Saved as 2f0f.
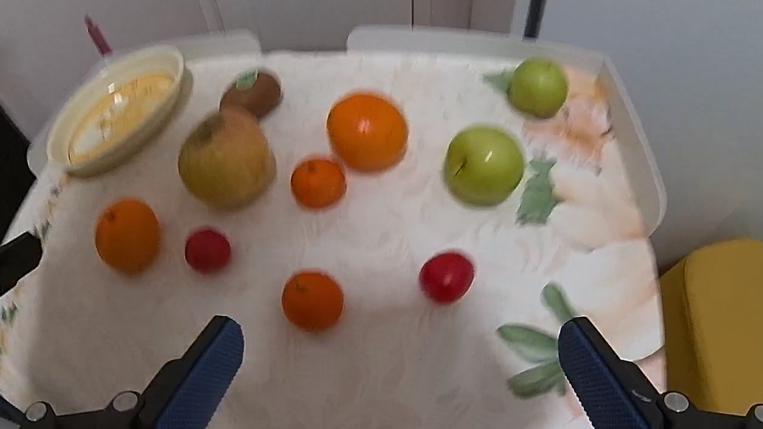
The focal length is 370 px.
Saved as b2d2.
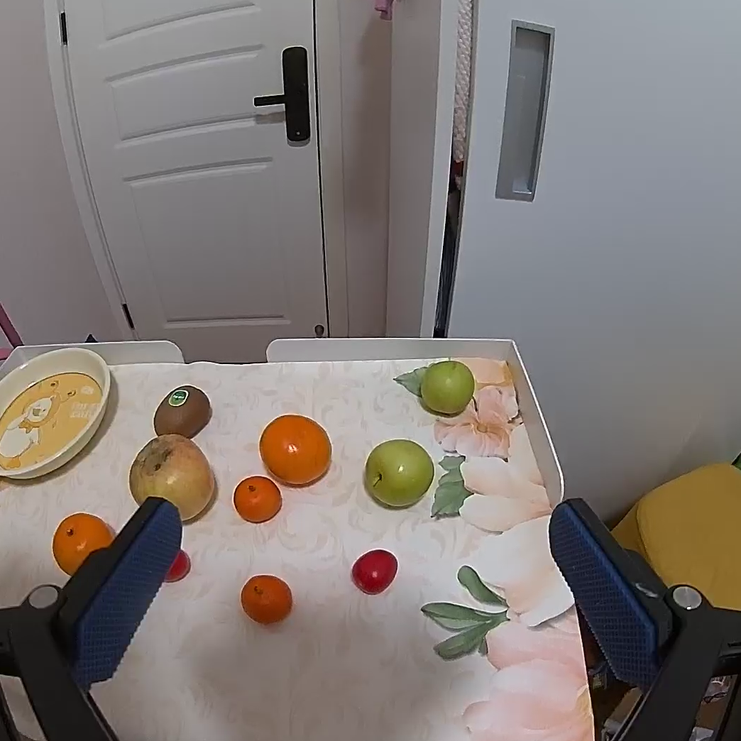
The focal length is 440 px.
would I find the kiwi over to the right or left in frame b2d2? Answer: Left
